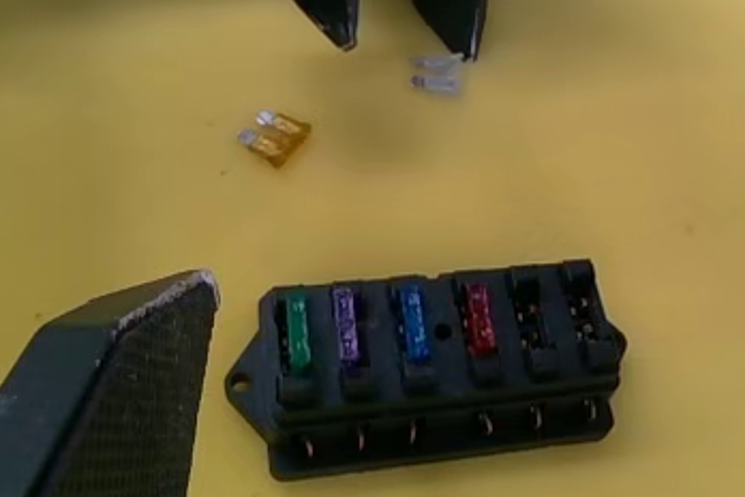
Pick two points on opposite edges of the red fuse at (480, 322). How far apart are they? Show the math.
Actual size ≈ 2.0 cm
Edges: (480, 283), (480, 356)
Size in the image = 356 - 283 = 73 px
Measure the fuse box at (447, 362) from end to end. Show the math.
Actual size ≈ 10.5 cm
Edges: (228, 391), (623, 340)
Size in the image = √((623 - 228)² + (391 - 340)²) = 398 px
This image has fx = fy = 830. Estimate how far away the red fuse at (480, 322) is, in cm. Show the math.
Distance = focal length · actual size / size in the image = 830 · 2.0 / 73 = 22.7 cm
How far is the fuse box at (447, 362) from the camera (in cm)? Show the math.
Distance = focal length · actual size / size in the image = 830 · 10.5 / 398 = 21.9 cm
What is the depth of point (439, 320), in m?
0.215
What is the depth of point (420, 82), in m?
0.283
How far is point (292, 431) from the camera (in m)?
0.203
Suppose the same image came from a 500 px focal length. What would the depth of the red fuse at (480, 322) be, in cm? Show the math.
Distance = focal length · actual size / size in the image = 500 · 2.0 / 73 = 13.7 cm
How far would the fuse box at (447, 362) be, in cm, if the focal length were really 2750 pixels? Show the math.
Distance = focal length · actual size / size in the image = 2750 · 10.5 / 398 = 72.6 cm
